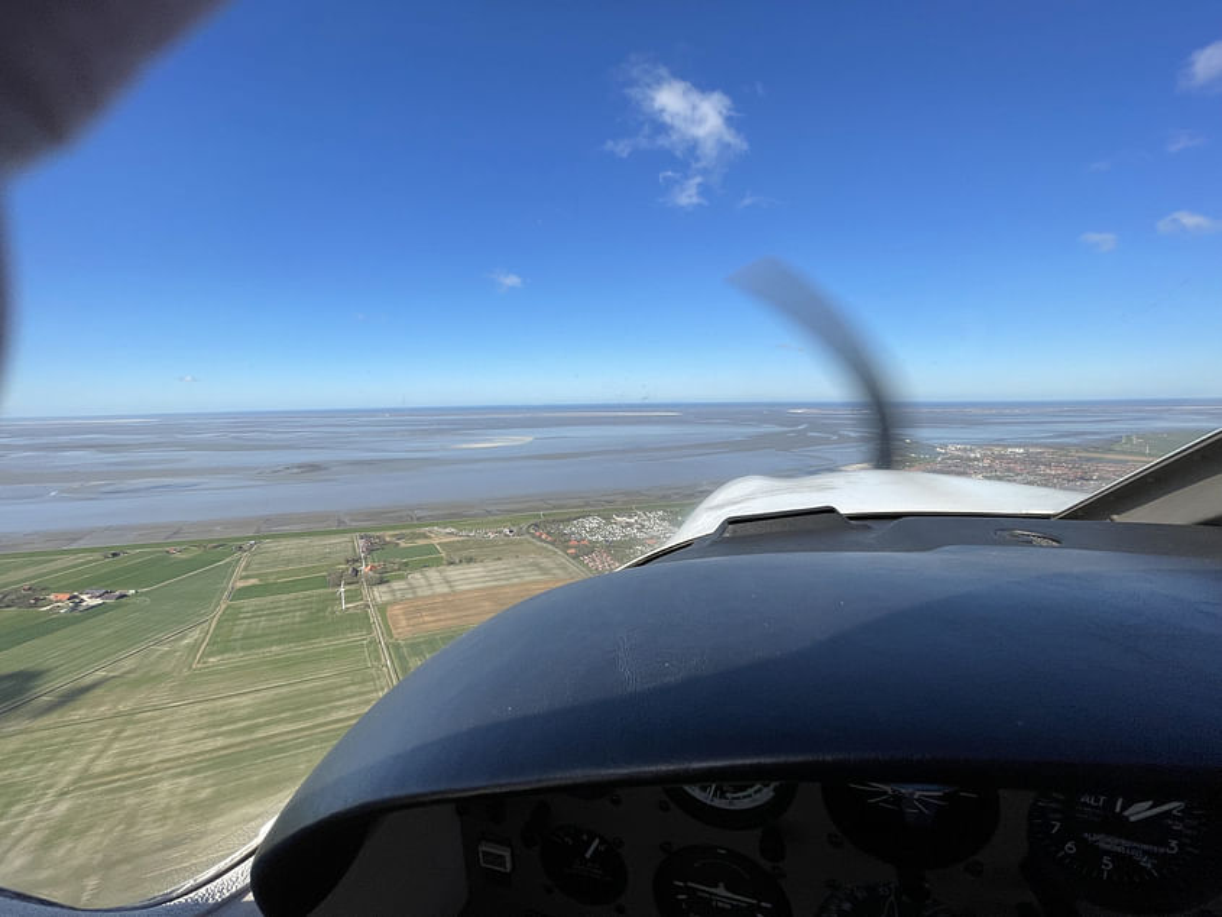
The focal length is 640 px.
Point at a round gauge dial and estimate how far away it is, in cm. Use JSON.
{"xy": [913, 820], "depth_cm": 30.3}
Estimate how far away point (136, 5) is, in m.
0.32
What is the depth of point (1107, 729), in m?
0.25
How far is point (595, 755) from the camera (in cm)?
25.9
